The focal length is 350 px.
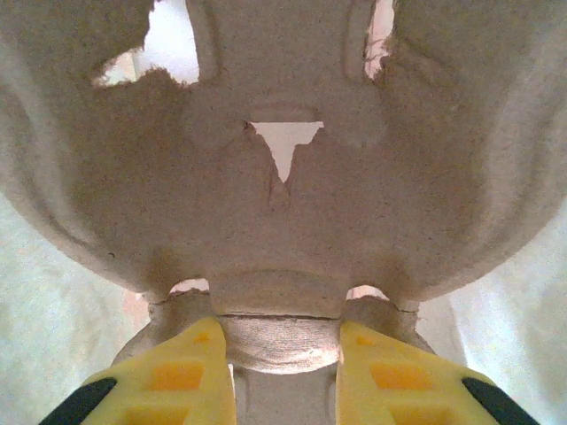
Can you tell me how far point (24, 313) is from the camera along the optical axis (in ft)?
0.650

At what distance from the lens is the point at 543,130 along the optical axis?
0.066m

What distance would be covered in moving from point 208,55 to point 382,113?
0.049 m

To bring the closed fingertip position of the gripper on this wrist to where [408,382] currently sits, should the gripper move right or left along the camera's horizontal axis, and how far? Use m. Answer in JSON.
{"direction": "right", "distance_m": 0.024}

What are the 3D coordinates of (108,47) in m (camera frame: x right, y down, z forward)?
(-0.040, -0.036, 0.076)

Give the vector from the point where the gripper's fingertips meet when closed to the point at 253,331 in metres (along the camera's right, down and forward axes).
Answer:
(-0.009, -0.004, -0.006)

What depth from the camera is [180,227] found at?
0.303ft

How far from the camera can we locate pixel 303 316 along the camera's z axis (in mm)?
86

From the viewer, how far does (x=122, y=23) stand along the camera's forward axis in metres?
0.076

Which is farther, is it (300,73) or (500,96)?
(300,73)

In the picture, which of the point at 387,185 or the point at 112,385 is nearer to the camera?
the point at 112,385

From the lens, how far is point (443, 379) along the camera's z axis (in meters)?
0.063

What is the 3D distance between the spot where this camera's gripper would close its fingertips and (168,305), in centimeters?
3.5

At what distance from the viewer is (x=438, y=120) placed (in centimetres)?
8.0

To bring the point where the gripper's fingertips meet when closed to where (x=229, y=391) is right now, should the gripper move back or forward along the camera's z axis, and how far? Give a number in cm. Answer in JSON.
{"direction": "back", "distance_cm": 2.6}

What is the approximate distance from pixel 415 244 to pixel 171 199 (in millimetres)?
64

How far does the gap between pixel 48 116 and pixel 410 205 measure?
85mm

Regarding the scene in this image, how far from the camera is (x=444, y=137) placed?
0.080 metres

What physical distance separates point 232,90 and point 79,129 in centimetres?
4.0

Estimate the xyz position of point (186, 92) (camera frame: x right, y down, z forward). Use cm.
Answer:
(-2.7, -3.2, 9.4)

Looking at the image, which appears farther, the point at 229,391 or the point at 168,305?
the point at 168,305

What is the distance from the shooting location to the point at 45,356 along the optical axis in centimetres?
20.6

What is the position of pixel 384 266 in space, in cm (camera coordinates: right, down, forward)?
(2.5, 1.5, 9.0)

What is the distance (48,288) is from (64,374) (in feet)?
0.189
